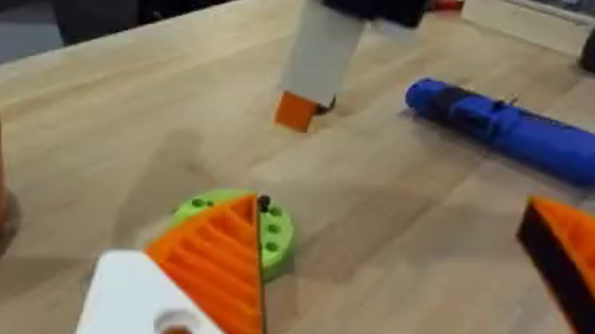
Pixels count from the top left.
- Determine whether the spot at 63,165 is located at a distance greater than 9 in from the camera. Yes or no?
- Yes
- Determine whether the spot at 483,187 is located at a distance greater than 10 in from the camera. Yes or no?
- Yes
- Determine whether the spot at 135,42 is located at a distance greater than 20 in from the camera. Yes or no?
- Yes
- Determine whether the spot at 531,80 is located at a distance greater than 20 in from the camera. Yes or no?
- Yes
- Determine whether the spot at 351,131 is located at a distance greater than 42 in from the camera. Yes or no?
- No
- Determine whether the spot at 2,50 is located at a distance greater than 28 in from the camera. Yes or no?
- Yes
